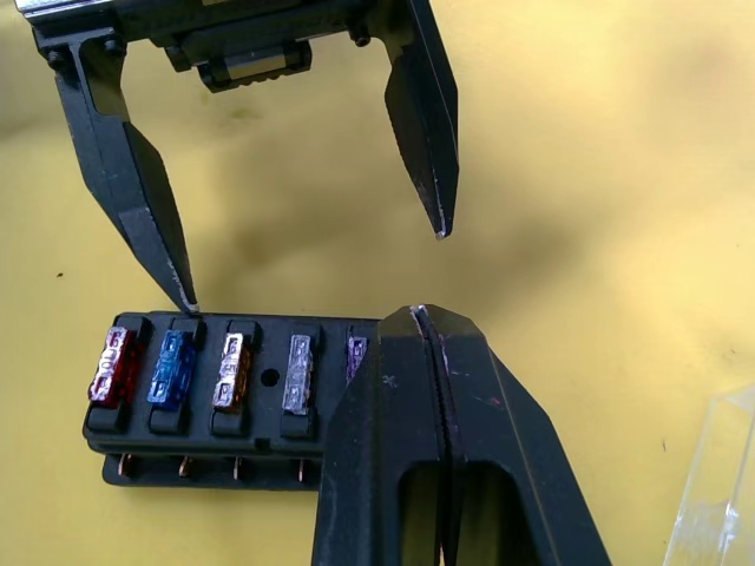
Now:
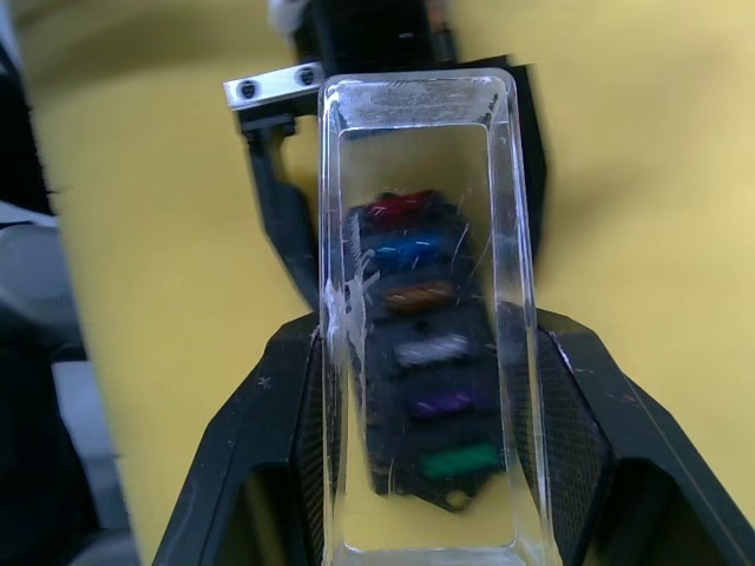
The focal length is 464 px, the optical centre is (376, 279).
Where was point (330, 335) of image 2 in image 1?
on the gripper
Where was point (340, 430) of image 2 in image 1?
on the gripper
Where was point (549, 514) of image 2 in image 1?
on the gripper
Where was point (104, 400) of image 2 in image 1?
out of view
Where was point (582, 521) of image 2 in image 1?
on the gripper
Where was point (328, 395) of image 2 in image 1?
on the gripper
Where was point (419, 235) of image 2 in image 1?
moved
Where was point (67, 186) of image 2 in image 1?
out of view
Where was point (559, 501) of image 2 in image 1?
on the gripper
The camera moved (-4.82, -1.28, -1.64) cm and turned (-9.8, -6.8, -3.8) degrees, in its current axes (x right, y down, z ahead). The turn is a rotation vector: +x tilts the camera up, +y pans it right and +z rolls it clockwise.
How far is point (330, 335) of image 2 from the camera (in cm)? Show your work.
In image 1: it moves with the camera, so can't triangulate
Estimated depth ≈ 8.6 cm
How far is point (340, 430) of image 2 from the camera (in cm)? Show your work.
In image 1: it moves with the camera, so can't triangulate
Estimated depth ≈ 8.5 cm
